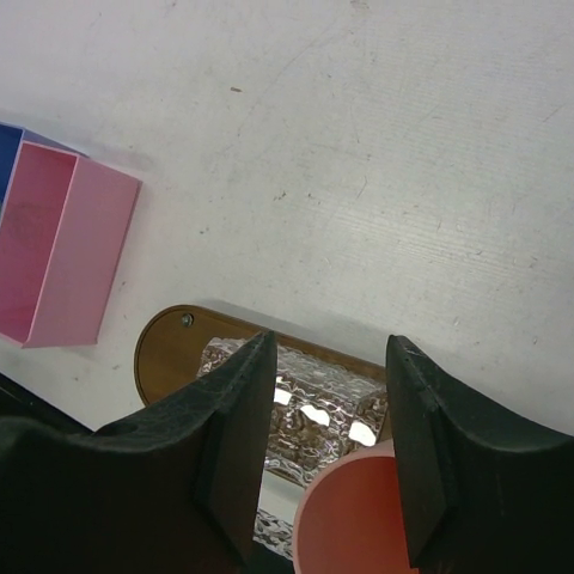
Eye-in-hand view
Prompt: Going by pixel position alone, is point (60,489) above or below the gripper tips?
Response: below

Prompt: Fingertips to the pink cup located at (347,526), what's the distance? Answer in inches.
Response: 5.3

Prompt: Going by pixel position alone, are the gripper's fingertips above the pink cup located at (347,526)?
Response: yes

